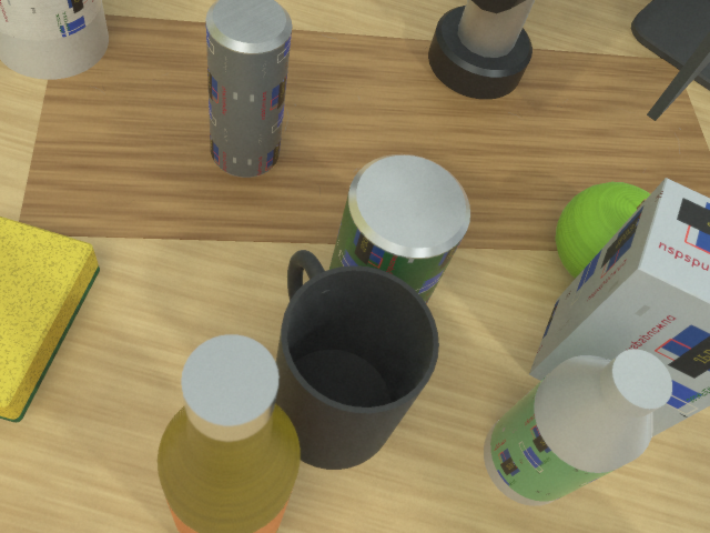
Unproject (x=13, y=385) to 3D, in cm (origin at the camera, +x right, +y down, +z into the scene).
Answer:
(-19.6, 6.8, 40.4)

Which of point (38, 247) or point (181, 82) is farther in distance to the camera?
point (181, 82)

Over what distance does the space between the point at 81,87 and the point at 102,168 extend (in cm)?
8.2

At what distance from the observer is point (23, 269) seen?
0.440 meters

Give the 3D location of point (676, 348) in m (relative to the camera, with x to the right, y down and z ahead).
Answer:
(0.181, 0.046, 0.399)

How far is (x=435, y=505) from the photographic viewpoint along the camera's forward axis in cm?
44.0

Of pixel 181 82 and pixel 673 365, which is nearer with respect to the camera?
pixel 673 365

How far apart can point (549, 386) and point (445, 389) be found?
115 millimetres

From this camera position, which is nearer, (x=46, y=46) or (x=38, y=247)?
(x=38, y=247)

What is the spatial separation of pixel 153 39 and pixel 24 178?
0.547 feet

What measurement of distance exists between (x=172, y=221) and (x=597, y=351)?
0.995 ft

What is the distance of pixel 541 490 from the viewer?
0.416 m

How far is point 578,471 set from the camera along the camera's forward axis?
375 mm

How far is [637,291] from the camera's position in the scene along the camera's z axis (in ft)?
1.234

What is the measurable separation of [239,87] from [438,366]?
0.752 ft

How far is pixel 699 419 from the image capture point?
1.636 feet

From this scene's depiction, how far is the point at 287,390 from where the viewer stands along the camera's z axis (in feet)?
1.217

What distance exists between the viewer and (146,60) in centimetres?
58.0

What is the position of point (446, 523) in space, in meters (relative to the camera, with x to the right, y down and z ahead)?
(0.057, 0.159, 0.436)

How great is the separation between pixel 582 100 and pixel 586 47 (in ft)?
0.237

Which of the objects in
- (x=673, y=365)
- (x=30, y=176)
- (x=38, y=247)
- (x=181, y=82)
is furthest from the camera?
(x=181, y=82)

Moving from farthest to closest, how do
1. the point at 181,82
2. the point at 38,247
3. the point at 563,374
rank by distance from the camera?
the point at 181,82 → the point at 38,247 → the point at 563,374

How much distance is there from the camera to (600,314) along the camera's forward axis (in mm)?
406
